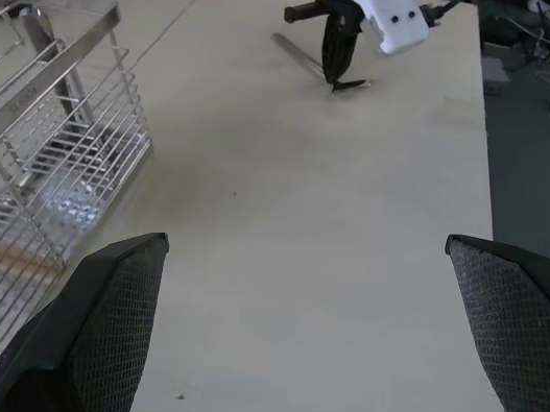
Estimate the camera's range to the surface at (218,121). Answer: 40.6 cm
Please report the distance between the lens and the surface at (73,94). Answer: 28.0 cm
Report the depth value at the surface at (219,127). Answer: 40.0 cm
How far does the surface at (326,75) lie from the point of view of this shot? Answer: 43.8 cm
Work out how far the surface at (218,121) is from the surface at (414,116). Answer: 20.0 cm
